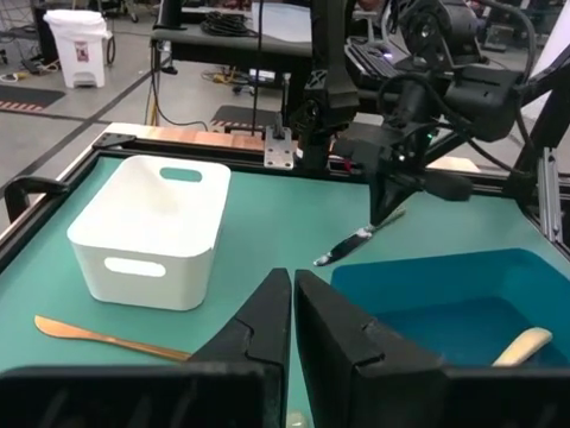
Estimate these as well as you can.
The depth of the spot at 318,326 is 8 centimeters.
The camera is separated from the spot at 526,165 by 67 centimeters.
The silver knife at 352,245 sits 52 centimeters from the camera.
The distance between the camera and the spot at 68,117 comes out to 287 centimeters.
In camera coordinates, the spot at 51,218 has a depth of 49 centimeters.
